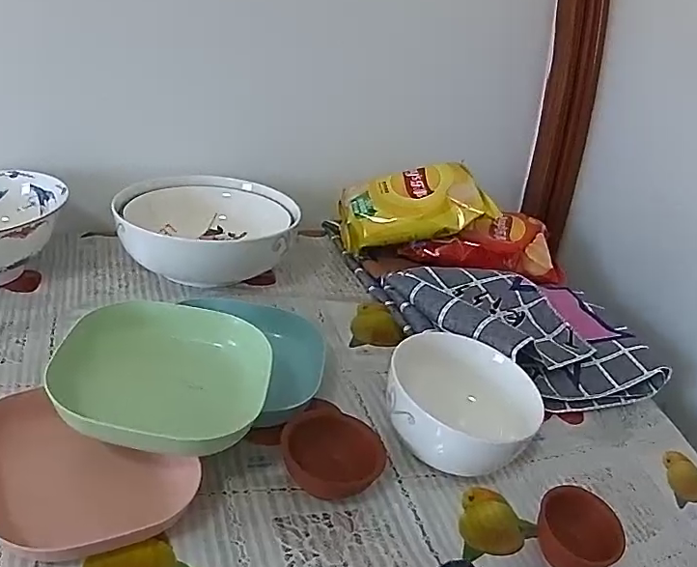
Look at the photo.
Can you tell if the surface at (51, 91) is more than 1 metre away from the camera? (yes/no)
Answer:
no
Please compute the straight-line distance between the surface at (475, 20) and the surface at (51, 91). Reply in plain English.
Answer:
The Euclidean distance from the surface at (475, 20) to the surface at (51, 91) measures 0.552 metres.
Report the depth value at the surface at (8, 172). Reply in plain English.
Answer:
The surface at (8, 172) lies at roughly 0.587 metres from the camera.
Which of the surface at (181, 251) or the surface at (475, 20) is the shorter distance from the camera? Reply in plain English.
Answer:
In the depth comparison of the surface at (181, 251) and the surface at (475, 20), the closer one is the surface at (181, 251).
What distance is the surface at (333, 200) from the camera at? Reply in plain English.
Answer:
Along the camera's viewing axis, the surface at (333, 200) is 0.794 metres out.
